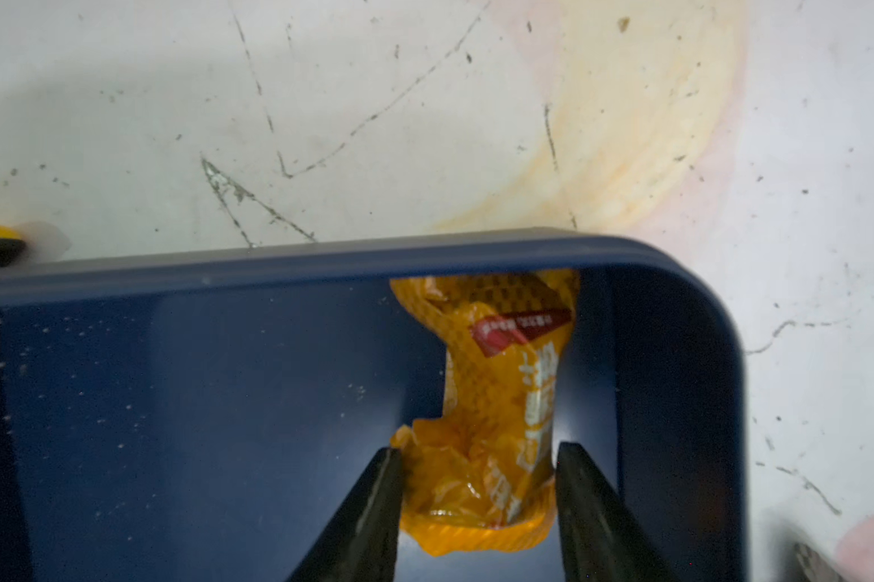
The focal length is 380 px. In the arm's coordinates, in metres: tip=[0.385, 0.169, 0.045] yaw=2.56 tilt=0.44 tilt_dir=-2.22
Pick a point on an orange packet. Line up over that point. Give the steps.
Orange packet: at (490, 416)
Going straight down, the gripper lands at: (476, 457)
Error right in the picture ~ 0.004 m
Error up in the picture ~ 0.010 m
Picture right, in the arm's axes = (cos(yaw), sin(yaw)) = (cos(2.56), sin(2.56)) = (-0.836, 0.549)
Picture up, in the arm's axes = (-sin(yaw), cos(yaw)) = (-0.549, -0.836)
Move = error right * picture right + error up * picture up = 0.004 * (-0.836, 0.549) + 0.010 * (-0.549, -0.836) = (-0.009, -0.006) m
Goal = tip + move = (0.385, 0.169) + (-0.009, -0.006) = (0.376, 0.163) m
Distance to move = sqrt((-0.009)**2 + (-0.006)**2) = 0.011 m
Lined up already (within 0.02 m)? 0.011 < 0.02, so yes
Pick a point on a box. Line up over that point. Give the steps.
Box: at (202, 388)
Going straight down, the gripper lands at: (476, 457)
Error right in the picture ~ -0.083 m
Error up in the picture ~ 0.010 m
Picture right, in the arm's axes = (cos(yaw), sin(yaw)) = (cos(2.56), sin(2.56)) = (-0.836, 0.549)
Picture up, in the arm's axes = (-sin(yaw), cos(yaw)) = (-0.549, -0.836)
Move = error right * picture right + error up * picture up = -0.083 * (-0.836, 0.549) + 0.010 * (-0.549, -0.836) = (0.064, -0.054) m
Goal = tip + move = (0.385, 0.169) + (0.064, -0.054) = (0.449, 0.115) m
Distance to move = sqrt(0.064**2 + (-0.054)**2) = 0.084 m
Lined up already (within 0.02 m)? 0.084 >= 0.02, so no
